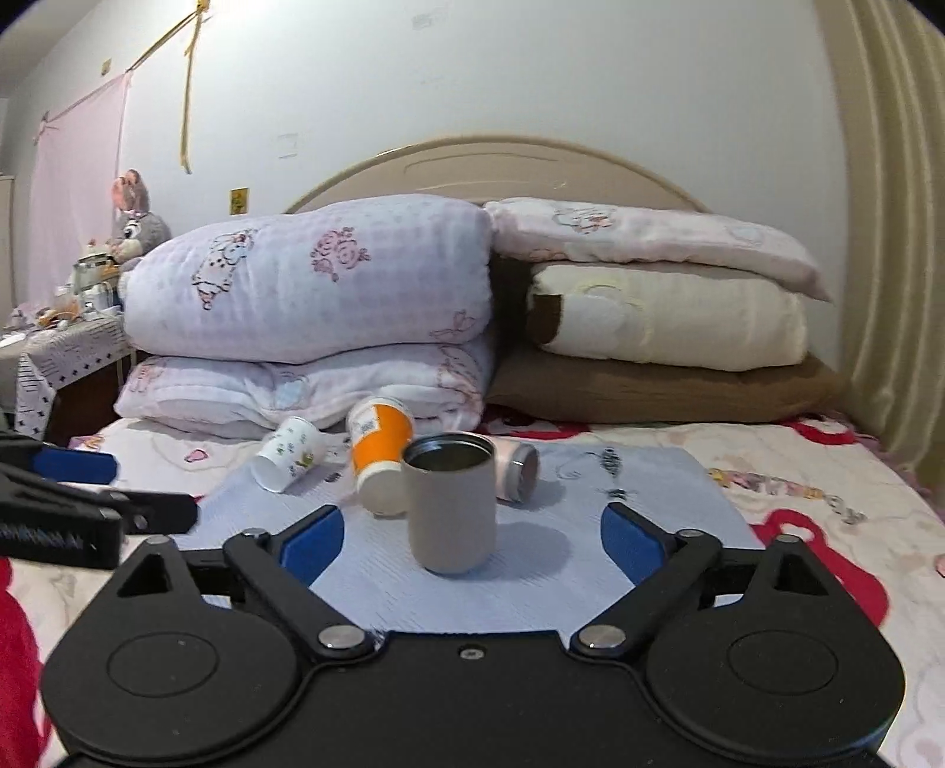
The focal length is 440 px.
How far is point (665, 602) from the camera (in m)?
0.06
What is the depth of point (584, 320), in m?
0.61
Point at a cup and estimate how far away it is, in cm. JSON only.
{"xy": [450, 457], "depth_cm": 36.4}
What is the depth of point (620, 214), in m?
0.62
